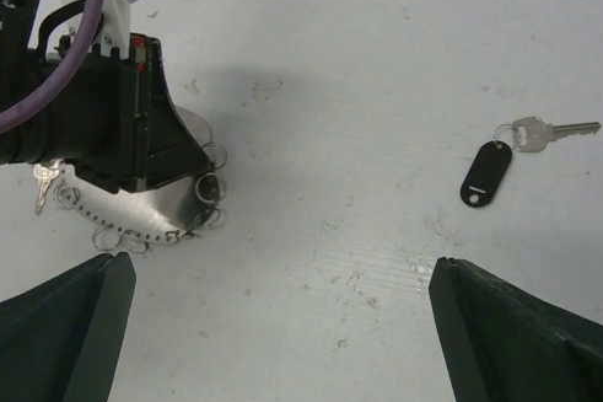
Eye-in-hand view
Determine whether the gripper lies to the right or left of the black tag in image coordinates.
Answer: left
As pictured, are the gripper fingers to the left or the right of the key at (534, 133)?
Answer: left
